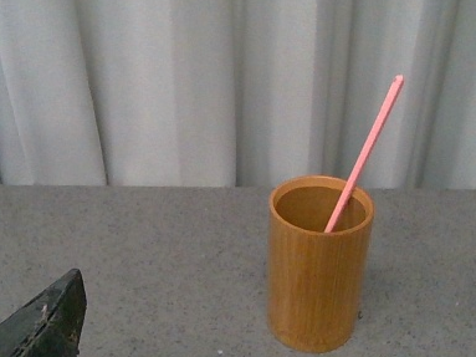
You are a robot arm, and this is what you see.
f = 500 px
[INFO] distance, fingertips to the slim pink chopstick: 12.9 in
